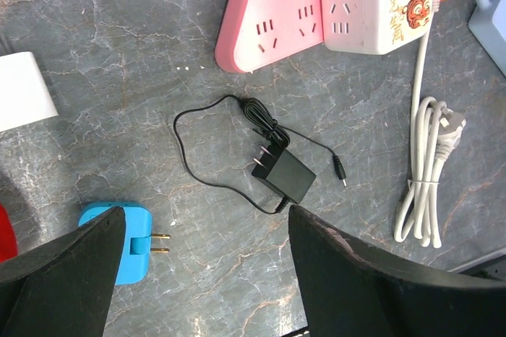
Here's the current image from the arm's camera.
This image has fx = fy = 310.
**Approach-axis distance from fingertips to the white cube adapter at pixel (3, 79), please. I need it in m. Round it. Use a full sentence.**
The forward offset of the white cube adapter at pixel (3, 79) from the gripper's fingertips along the gripper's axis is 0.08m.

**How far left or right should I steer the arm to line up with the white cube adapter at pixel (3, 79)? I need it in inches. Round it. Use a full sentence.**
Compared with the fingertips, the white cube adapter at pixel (3, 79) sits off to the side by 5in left.

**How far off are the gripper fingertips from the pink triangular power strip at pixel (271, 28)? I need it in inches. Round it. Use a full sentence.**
Distance from the claw tips to the pink triangular power strip at pixel (271, 28) is estimated at 7in.

